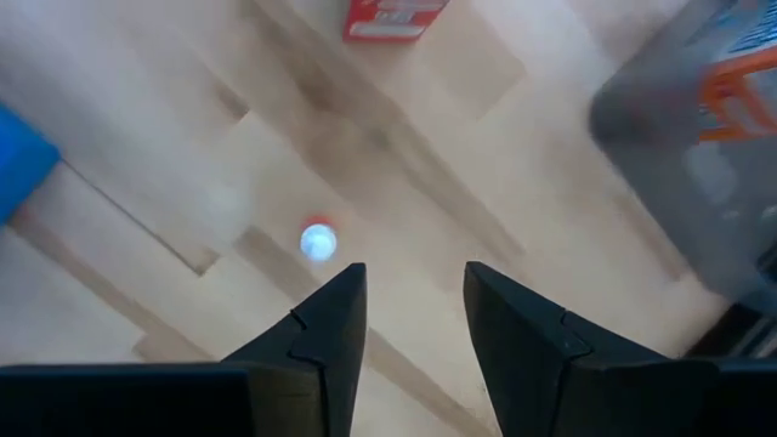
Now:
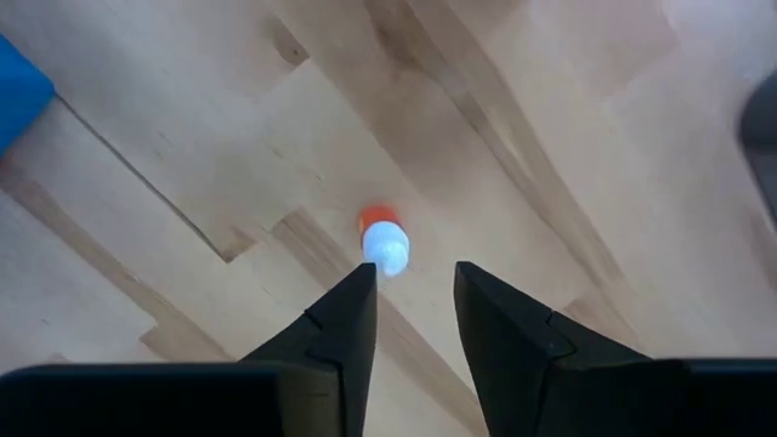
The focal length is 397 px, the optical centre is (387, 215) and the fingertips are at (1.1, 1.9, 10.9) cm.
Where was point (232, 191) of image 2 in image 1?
[199, 217]
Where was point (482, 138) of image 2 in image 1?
[393, 156]
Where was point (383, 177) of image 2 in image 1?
[317, 195]
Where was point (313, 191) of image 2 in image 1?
[263, 211]
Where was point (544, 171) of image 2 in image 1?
[445, 177]
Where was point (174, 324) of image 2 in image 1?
[161, 334]
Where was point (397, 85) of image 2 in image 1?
[319, 124]
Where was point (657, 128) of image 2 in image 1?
[525, 135]
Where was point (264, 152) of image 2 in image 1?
[220, 185]
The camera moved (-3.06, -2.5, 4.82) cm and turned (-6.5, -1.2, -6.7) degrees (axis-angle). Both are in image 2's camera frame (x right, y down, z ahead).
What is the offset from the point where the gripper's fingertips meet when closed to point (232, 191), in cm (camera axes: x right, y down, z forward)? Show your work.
Match in image 1: (199, 217)
Lens distortion: small
Corrected for the turn = (199, 217) rotated by (6.5, 1.2, 6.7) degrees = (211, 151)
Disparity in y = 151 - 191 = -40 px
Pixels from centre = 151 - 215 = -64 px
Depth = (focal length × move down - pixels from centre × move ahead) / disparity = (397 × (-2.5) - (-64) × 4.82) / (-40) = (-992.5 - (-308.48)) / (-40) = -684.02 / (-40) = 17.1 cm
Right of the camera = (x - centre x) × depth / focal length = (232 - 387) × 17.1 / 397 = -6.7 cm
Down from the camera = (y - centre y) × depth / focal length = (191 - 215) × 17.1 / 397 = -1.0 cm
Offset = (right, down, depth) - fingertips = (-6.7, -1.0, 17.1) - (1.1, 1.9, 10.9) = (-7.8, -2.9, 6.2) cm
Is that point where the fingertips would close? no
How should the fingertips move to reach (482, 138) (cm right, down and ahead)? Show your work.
Match in image 1: (393, 156)
Lens distortion: small
Corrected for the turn = (393, 156) rotated by (6.5, 1.2, 6.7) degrees = (411, 111)
Disparity in x = 411 - 482 = -71 px
Pixels from centre = 411 - 387 = 24 px
Depth = (focal length × move right - pixels from centre × move ahead) / disparity = (397 × (-3.06) - 24 × 4.82) / (-71) = (-1214.82 - 115.68) / (-71) = -1330.5 / (-71) = 18.7 cm
Right of the camera = (x - centre x) × depth / focal length = (482 - 387) × 18.7 / 397 = 4.5 cm
Down from the camera = (y - centre y) × depth / focal length = (138 - 215) × 18.7 / 397 = -3.6 cm
Offset = (right, down, depth) - fingertips = (4.5, -3.6, 18.7) - (1.1, 1.9, 10.9) = (3.4, -5.5, 7.8) cm
Is that point where the fingertips would close? no
